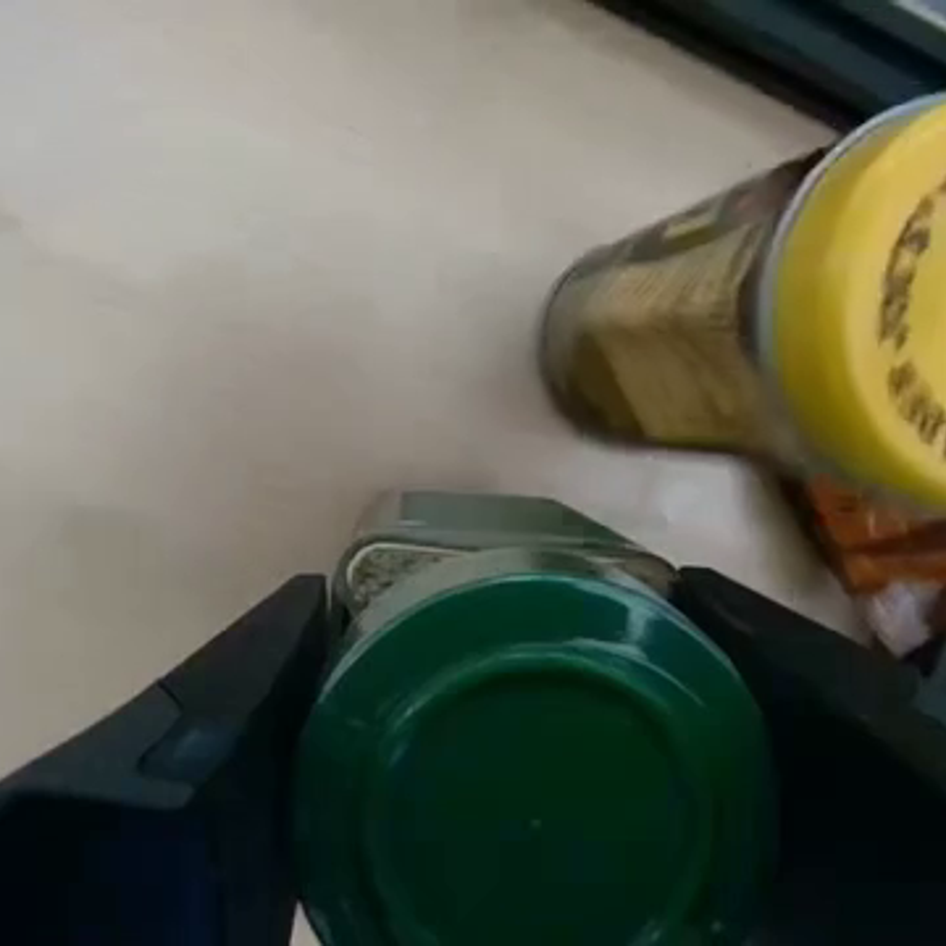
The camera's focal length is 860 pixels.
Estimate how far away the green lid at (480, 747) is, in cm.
7.4
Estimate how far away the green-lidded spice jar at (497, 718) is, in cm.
7.4
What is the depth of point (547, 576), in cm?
7.2
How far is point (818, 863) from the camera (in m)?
0.07
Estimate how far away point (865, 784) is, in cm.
6.6
